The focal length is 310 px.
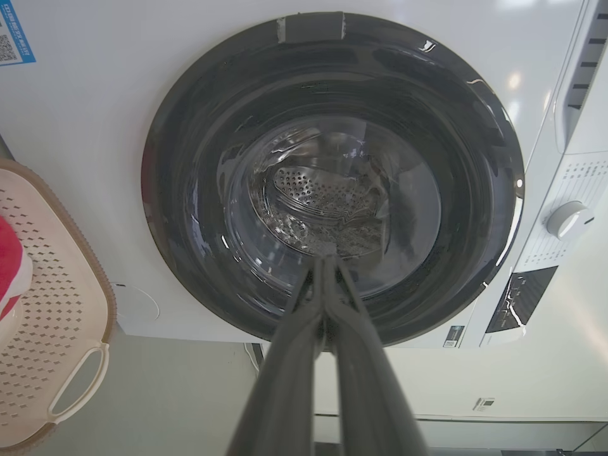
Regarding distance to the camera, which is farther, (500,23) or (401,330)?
(401,330)

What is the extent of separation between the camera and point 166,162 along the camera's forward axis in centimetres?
37.2

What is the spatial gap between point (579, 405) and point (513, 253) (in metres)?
1.300

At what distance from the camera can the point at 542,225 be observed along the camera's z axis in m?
0.400

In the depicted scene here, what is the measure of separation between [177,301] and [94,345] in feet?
0.480

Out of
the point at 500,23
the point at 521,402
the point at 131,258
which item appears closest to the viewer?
the point at 500,23

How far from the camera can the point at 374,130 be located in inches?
14.02

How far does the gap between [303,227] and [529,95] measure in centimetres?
33.1

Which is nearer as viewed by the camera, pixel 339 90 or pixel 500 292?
pixel 339 90

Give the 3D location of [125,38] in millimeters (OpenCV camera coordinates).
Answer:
(-190, -202, 326)

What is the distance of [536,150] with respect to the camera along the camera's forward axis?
1.114 ft

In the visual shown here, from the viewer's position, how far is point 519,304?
49.8cm

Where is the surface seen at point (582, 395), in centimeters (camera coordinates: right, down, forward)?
(109.2, 66.4, 110.1)

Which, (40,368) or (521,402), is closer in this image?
(40,368)

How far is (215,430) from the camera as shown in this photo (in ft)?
3.836

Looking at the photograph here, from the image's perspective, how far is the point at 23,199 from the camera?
1.232 feet

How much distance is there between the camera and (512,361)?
1036mm

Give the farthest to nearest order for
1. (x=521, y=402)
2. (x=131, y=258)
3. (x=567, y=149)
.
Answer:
(x=521, y=402) > (x=131, y=258) > (x=567, y=149)

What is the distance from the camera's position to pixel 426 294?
0.450m

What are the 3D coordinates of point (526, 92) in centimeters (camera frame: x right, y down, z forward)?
(24.0, -14.6, 30.5)

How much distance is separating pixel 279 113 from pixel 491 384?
4.340ft

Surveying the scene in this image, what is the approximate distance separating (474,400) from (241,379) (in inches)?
39.85

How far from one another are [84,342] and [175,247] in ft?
0.639
